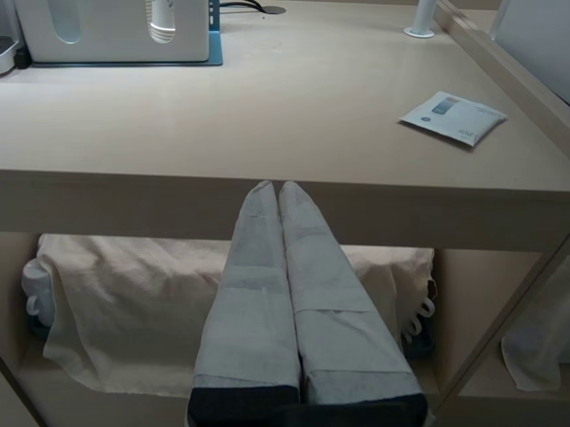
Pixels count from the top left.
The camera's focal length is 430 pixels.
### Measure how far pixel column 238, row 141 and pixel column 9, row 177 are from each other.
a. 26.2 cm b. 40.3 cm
a

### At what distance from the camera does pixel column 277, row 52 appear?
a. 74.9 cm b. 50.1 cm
a

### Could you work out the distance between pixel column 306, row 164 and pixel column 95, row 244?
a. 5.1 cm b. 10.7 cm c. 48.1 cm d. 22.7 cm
c

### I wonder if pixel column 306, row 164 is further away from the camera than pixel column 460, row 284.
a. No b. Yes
a

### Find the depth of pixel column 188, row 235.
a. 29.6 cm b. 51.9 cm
b

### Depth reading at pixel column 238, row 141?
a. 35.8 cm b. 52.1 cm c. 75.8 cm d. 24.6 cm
b

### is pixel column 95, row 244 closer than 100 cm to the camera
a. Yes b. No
a

